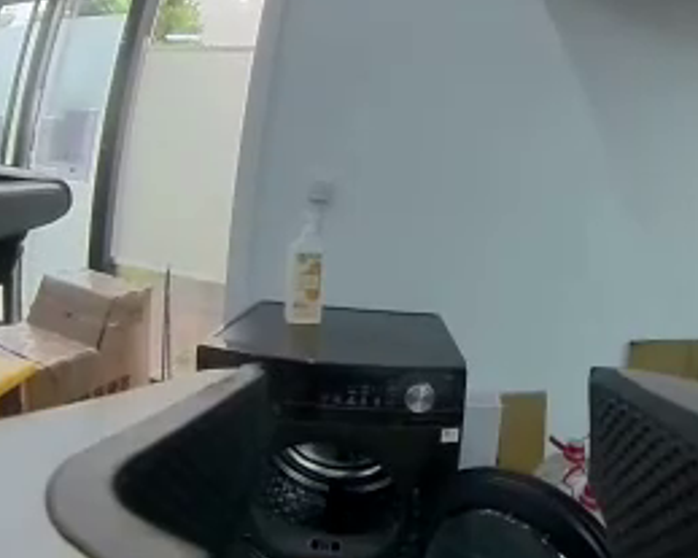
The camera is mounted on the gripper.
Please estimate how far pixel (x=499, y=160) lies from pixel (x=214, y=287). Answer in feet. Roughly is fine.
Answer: Roughly 5 ft.
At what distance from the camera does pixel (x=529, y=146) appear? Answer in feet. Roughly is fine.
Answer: Roughly 5 ft.
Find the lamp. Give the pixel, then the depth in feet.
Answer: No lamp visible.
